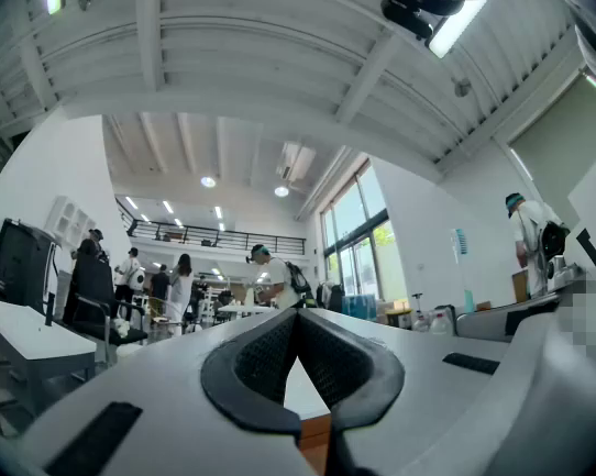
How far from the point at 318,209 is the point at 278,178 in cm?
197.5

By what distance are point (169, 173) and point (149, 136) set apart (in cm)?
182.4

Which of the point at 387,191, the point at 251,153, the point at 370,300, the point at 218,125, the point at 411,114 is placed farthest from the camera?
the point at 251,153

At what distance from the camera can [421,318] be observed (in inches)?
66.43

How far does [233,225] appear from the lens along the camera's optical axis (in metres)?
6.436

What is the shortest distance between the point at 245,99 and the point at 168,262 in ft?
20.833

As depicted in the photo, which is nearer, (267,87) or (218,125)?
(267,87)

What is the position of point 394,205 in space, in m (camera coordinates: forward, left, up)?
(2.993, -1.906, 0.634)

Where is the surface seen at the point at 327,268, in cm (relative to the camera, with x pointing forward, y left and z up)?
(588.1, -104.6, -111.0)

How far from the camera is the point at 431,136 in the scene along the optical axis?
5.344 feet

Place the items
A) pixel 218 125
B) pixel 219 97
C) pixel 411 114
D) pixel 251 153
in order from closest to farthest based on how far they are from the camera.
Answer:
pixel 219 97, pixel 411 114, pixel 218 125, pixel 251 153

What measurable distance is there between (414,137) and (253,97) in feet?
6.472

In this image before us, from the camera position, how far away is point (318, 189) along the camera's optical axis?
5640 mm

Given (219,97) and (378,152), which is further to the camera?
(378,152)

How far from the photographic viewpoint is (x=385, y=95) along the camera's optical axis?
4.036ft

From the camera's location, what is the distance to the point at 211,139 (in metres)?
4.594

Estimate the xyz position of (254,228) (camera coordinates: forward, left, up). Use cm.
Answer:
(633.5, 169.8, 38.1)

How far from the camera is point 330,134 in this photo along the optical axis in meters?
1.471

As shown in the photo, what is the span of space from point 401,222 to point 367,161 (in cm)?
225.1

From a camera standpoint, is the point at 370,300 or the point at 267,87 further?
the point at 370,300

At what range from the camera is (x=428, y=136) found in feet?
5.372

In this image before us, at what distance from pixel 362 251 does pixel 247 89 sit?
4.193 metres

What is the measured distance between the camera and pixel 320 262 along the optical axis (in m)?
5.932
